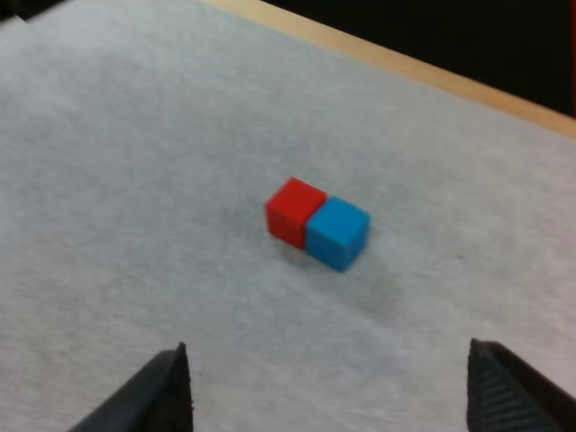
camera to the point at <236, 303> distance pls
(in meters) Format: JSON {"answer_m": 0.468}
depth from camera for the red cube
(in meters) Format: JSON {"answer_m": 0.477}
